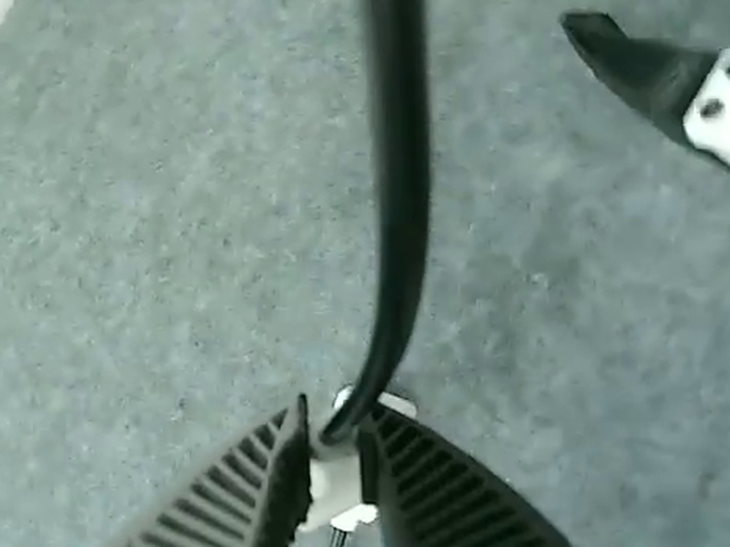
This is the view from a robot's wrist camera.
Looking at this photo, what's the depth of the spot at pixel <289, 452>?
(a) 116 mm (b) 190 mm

a

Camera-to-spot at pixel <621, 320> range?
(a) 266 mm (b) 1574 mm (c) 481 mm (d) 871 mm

a

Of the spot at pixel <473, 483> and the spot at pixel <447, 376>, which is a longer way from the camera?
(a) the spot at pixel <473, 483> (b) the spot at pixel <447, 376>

b

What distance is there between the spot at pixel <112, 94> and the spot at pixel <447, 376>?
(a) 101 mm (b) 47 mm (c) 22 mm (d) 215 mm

d

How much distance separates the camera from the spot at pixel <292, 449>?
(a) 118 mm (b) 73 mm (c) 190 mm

a

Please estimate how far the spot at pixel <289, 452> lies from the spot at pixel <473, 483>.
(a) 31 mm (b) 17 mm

a

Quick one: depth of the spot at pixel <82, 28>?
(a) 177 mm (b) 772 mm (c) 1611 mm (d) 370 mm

d

